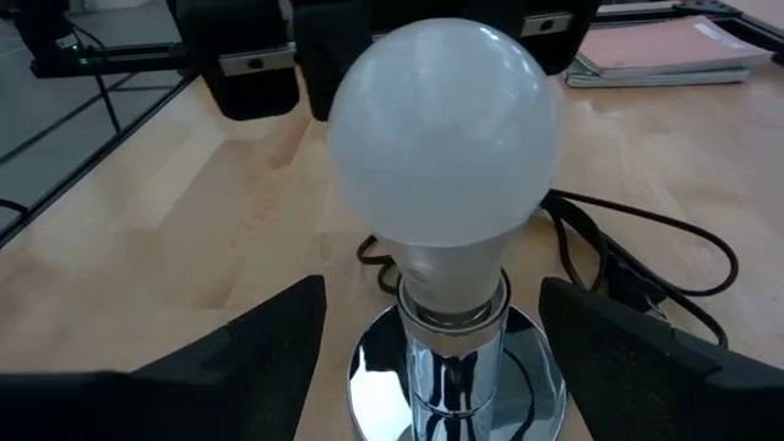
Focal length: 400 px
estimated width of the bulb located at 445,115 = 5 cm.
